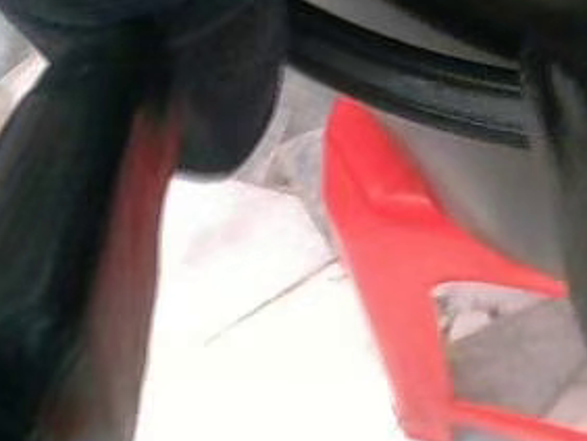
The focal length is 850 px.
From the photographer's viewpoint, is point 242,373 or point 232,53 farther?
point 242,373

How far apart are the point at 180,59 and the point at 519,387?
70.1 centimetres

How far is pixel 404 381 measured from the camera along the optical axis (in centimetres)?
62.0

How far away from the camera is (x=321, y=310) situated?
839 millimetres

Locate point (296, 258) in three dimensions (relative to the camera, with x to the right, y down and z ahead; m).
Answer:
(0.003, 0.037, 0.869)

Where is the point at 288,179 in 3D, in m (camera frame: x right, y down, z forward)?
(-0.006, -0.045, 0.907)

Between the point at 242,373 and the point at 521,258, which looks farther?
the point at 242,373

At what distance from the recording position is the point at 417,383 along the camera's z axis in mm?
616

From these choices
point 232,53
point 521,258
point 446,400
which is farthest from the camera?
point 446,400

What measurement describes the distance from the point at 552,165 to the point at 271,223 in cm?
80.3

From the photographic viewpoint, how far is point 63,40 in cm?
9.4

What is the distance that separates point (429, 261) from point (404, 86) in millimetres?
268

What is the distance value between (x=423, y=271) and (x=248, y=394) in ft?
1.38

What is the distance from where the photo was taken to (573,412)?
2.388 ft

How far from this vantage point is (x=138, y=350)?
0.08 meters

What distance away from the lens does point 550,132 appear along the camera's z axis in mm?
91

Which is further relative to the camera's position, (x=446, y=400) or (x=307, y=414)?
(x=307, y=414)

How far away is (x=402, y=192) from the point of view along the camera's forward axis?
0.41 metres

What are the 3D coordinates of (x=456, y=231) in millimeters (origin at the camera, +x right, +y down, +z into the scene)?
(75, 5, 394)

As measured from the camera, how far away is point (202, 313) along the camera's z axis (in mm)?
882

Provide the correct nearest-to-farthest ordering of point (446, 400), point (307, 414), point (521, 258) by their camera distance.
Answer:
point (521, 258) → point (446, 400) → point (307, 414)

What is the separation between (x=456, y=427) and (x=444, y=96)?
1.917 feet
